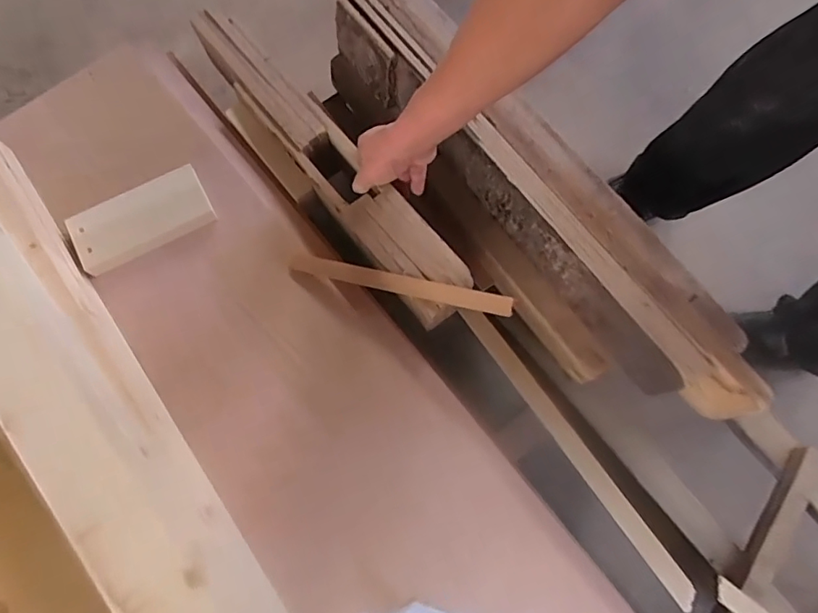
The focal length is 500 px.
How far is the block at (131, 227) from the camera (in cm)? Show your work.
Edge pixels: (75, 251), (205, 191)
Actual size ≈ 19.3 cm
Size in the image = √((205 − 75)² + (251 − 191)²) = 143 px
Depth = focal length × actual size ÷ size in the image = 500 × 19.3 ÷ 143 = 67.5 cm
